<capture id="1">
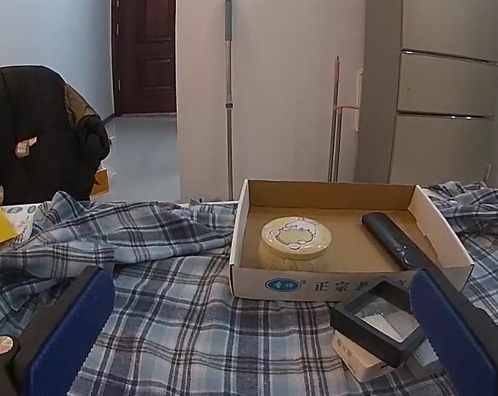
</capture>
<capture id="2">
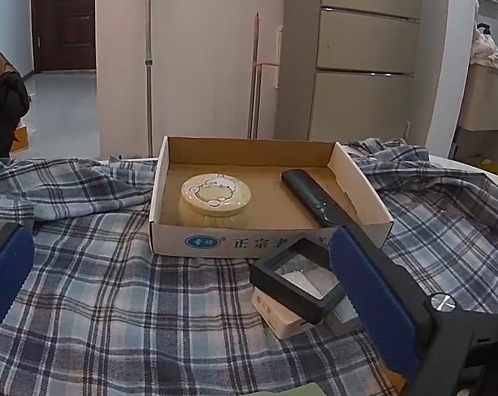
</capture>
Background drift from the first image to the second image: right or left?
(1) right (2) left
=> 2
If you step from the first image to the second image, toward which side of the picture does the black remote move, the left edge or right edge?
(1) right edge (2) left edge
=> 2
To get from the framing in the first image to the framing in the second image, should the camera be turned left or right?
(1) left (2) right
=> 2
